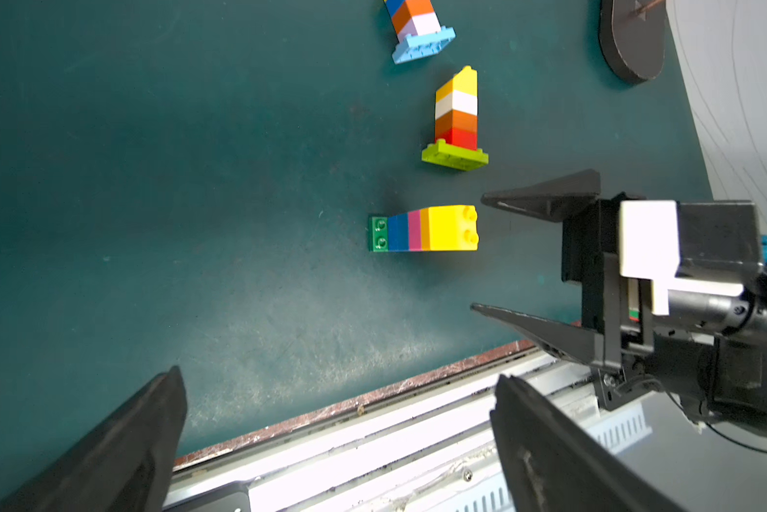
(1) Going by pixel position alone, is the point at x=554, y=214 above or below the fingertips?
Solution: Above
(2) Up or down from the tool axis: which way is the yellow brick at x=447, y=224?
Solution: Down
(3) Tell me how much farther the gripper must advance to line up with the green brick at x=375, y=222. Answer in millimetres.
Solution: 216 mm
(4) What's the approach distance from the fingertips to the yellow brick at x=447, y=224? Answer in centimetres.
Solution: 16.0 cm
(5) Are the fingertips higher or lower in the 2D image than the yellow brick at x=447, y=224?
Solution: Lower
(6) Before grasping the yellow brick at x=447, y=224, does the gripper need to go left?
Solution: No
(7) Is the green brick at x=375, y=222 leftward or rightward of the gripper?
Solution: Right
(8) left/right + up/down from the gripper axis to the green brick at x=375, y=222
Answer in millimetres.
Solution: 34 mm right / 64 mm down
